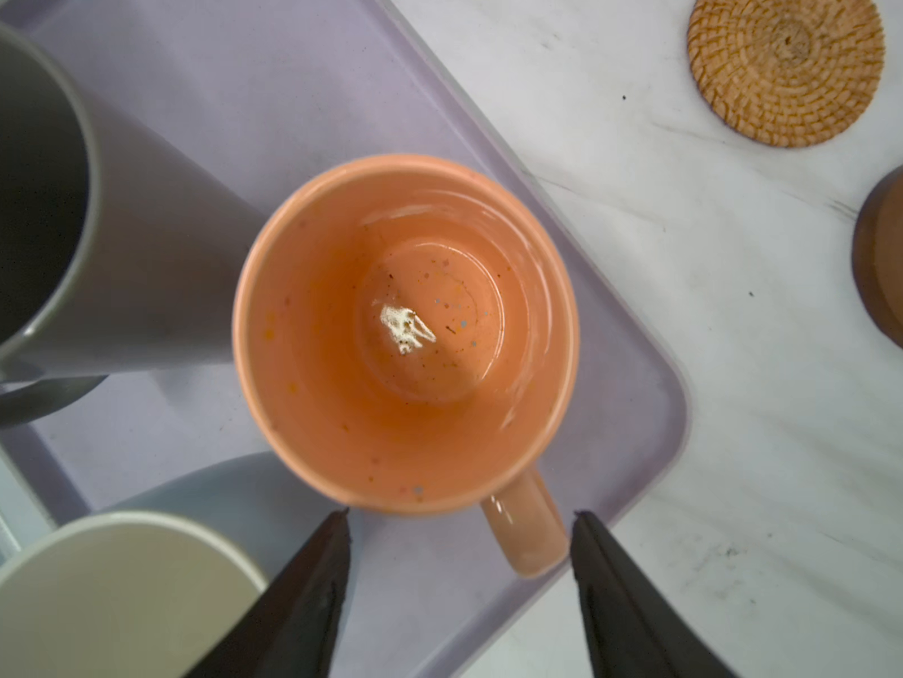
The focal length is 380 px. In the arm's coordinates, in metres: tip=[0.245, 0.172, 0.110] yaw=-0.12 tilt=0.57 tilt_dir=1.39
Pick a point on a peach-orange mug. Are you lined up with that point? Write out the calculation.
Peach-orange mug: at (406, 321)
Going straight down, the gripper lands at: (453, 453)
Offset right in the image ≈ -0.022 m
Offset up in the image ≈ 0.060 m
Image right, in the arm's axes = (cos(yaw), sin(yaw)) = (cos(-0.12), sin(-0.12)) = (0.993, -0.120)
Image up, in the arm's axes = (-sin(yaw), cos(yaw)) = (0.120, 0.993)
Move = offset right × image right + offset up × image up = -0.022 × (0.993, -0.120) + 0.060 × (0.120, 0.993) = (-0.015, 0.062) m
New position = tip + move = (0.245, 0.172) + (-0.015, 0.062) = (0.230, 0.234) m
Distance to move = √((-0.015)² + 0.062²) = 0.064 m
Lined up (within 0.02 m)? 0.064 ≥ 0.02, so no
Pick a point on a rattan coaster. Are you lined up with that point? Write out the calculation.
Rattan coaster: at (786, 60)
Going straight down, the gripper lands at: (453, 453)
Offset right in the image ≈ 0.181 m
Offset up in the image ≈ 0.200 m
Image right, in the arm's axes = (cos(yaw), sin(yaw)) = (cos(-0.12), sin(-0.12)) = (0.993, -0.120)
Image up, in the arm's axes = (-sin(yaw), cos(yaw)) = (0.120, 0.993)
Move = offset right × image right + offset up × image up = 0.181 × (0.993, -0.120) + 0.200 × (0.120, 0.993) = (0.204, 0.177) m
New position = tip + move = (0.245, 0.172) + (0.204, 0.177) = (0.449, 0.349) m
Distance to move = √(0.204² + 0.177²) = 0.270 m
Lined up (within 0.02 m)? 0.270 ≥ 0.02, so no
